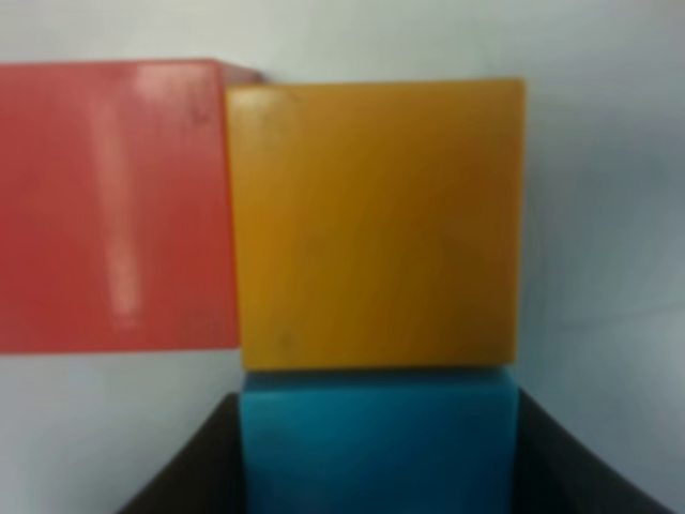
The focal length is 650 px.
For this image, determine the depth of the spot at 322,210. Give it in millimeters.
I'd estimate 97 mm.
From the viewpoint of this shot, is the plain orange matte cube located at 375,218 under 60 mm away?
No.
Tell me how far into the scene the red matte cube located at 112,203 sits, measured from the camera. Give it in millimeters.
Maybe 98 mm.
